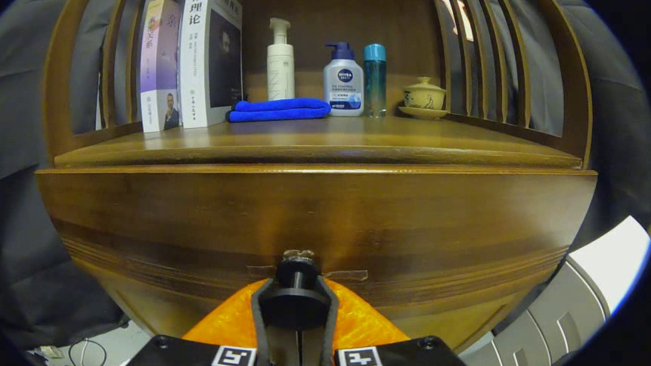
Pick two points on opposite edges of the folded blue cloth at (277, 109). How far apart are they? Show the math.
Actual size ≈ 13.1 cm
Endpoints: (229, 112), (330, 107)
Apparent size = √((330 - 229)² + (112 - 107)²) = 101 px
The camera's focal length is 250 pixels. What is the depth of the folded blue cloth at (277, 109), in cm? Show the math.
Depth = focal length · actual size / apparent size = 250 · 13.1 / 101 = 32.4 cm
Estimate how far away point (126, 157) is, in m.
0.147
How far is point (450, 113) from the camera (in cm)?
38.7
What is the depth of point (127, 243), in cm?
15.8
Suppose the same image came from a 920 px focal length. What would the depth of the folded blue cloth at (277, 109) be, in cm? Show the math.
Depth = focal length · actual size / apparent size = 920 · 13.1 / 101 = 119.3 cm
